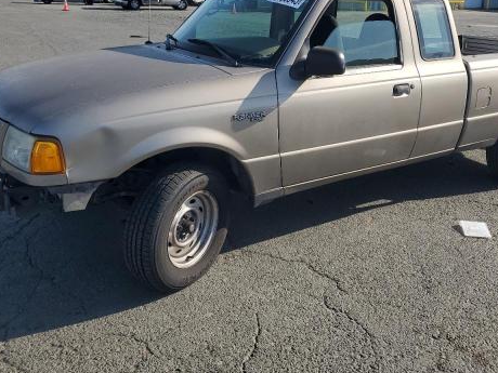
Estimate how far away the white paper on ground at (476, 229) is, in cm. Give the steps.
Edges: (458, 227), (489, 230)
Actual size ≈ 25.1 cm
Apparent size = √((489 − 458)² + (230 − 227)²) = 31 px
Focal length ≈ 550 px
Depth = focal length × actual size / apparent size = 550 × 25.1 / 31 = 445.3 cm
